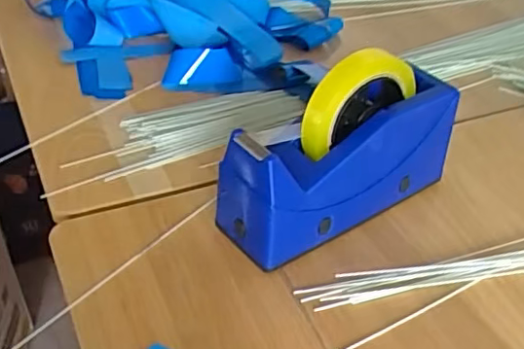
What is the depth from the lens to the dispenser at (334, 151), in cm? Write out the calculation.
Opposite edges: (216, 226), (456, 89)
Actual size across the view ≈ 21.7 cm
Size in pixels = √((456 − 216)² + (226 − 89)²) = 276 px
Focal length ≈ 600 px
Distance from the camera = focal length × actual size ÷ size in pixels = 600 × 21.7 ÷ 276 = 47.2 cm
